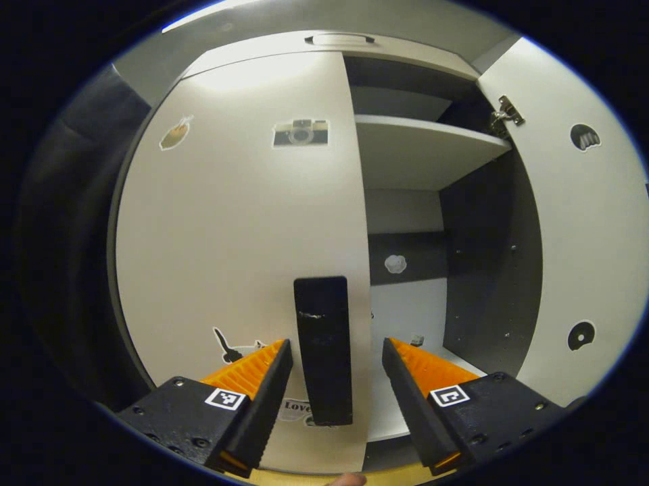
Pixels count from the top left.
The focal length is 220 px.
Input: What's the camera depth reading for pixel (272, 387), in cm?
Output: 8.9 cm
Input: Determine the distance from pixel (207, 323) to pixel (291, 368). Answer in cm.
Output: 7.7 cm
Input: Does pixel (457, 161) appear closer to the camera than pixel (207, 323) in this picture? (yes/no)
Output: No
Input: Need depth of pixel (460, 104) from the camera. Answer in cm.
Output: 25.7 cm
